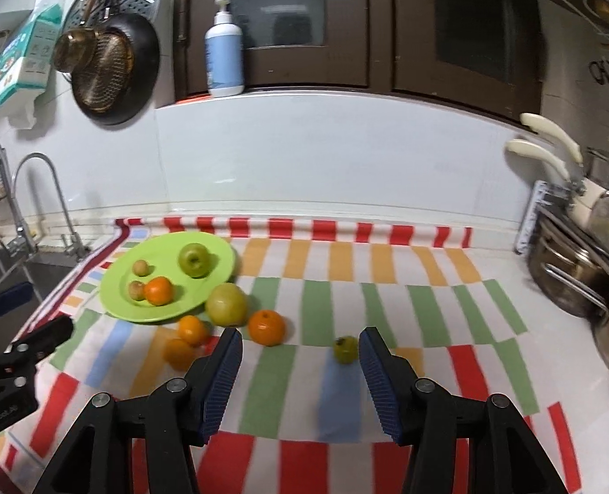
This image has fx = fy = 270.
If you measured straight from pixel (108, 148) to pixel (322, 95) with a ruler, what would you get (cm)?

42.8 cm

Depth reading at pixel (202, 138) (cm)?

41.3 cm

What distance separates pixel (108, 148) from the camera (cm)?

41.9 cm

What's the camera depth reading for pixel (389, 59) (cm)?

37.6 cm

